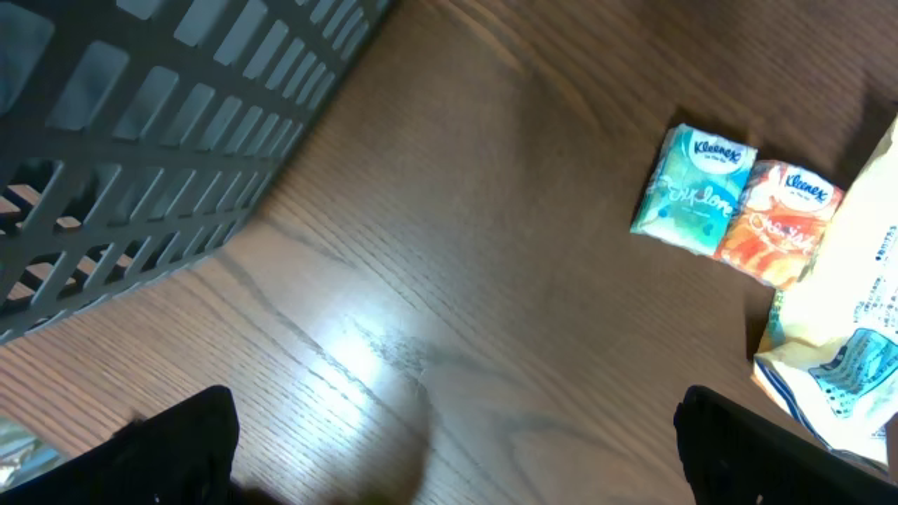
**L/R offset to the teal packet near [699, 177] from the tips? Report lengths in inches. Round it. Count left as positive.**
-6

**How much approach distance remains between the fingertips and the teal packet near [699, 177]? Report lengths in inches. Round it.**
8

